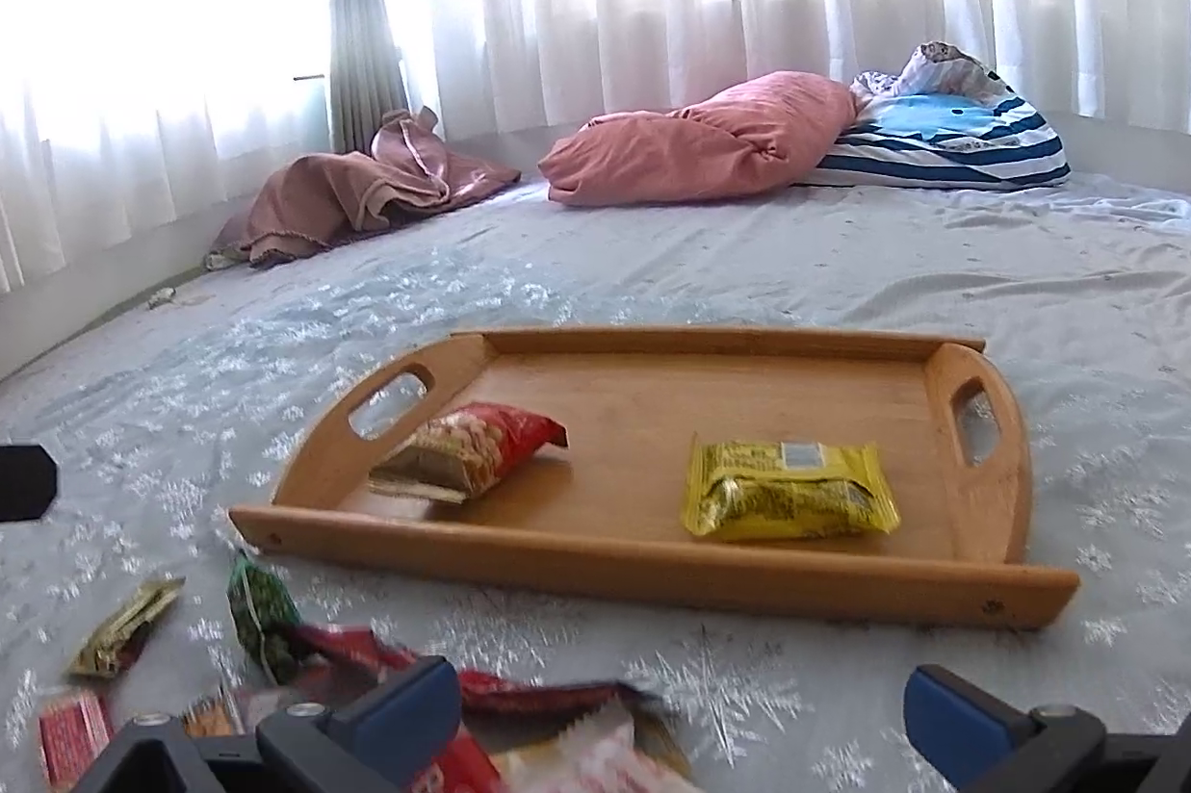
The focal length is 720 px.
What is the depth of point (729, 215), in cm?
98.2
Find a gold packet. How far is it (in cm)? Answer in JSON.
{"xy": [125, 626], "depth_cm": 25.4}
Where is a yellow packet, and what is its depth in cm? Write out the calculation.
Location: (789, 490)
Opposite edges: (685, 492), (892, 492)
Apparent span = 892 - 685 = 207 px
Real span ~ 8.7 cm
Depth = focal length * real span / apparent span = 720 * 8.7 / 207 = 30.3 cm
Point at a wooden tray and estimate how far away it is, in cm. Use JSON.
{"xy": [654, 566], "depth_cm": 26.2}
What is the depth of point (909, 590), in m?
0.242
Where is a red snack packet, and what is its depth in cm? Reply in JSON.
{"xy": [471, 452], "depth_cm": 31.4}
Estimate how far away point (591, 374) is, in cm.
45.8
